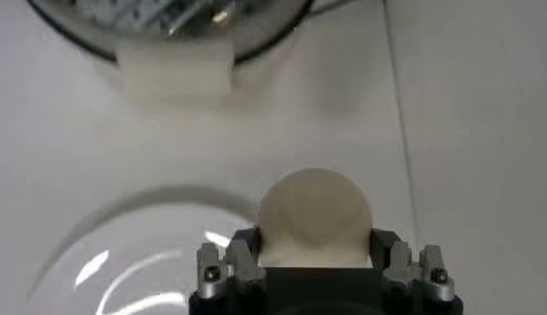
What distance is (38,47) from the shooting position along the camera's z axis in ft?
1.449

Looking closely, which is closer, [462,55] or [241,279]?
[241,279]

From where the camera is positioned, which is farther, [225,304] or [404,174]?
[404,174]

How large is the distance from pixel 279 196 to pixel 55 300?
32.7 centimetres

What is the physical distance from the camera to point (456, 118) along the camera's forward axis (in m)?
0.375

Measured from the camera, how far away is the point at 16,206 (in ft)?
1.346

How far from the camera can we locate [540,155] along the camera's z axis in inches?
10.67

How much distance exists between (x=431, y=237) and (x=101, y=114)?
17.62 inches

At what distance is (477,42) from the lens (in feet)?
1.109

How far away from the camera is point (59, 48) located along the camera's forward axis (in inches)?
17.49

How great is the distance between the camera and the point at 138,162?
1.423 ft

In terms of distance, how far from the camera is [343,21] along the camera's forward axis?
500mm

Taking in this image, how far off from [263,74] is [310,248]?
31.5 cm

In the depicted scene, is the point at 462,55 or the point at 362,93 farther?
the point at 362,93

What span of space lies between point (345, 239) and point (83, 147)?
14.05 inches

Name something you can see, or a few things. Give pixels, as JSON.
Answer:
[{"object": "steamer", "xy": [174, 67]}]

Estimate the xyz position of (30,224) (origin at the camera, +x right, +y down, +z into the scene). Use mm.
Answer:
(-276, 76, 409)

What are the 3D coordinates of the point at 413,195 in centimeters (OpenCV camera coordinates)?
(19.7, 5.3, 46.9)
